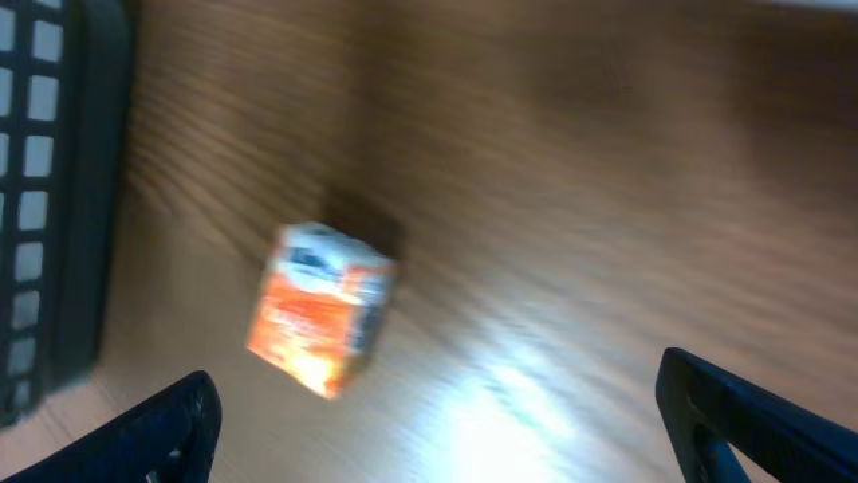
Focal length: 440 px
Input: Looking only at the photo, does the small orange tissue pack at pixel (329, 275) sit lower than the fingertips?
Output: No.
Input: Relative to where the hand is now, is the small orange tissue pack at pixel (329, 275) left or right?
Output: Left for the small orange tissue pack at pixel (329, 275).
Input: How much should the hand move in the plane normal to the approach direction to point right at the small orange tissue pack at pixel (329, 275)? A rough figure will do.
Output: To line the gripper up with the small orange tissue pack at pixel (329, 275) in its own frame, it should move 5 cm to the left and 3 cm down.
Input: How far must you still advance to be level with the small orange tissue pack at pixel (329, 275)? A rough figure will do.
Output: Close to 11 cm.
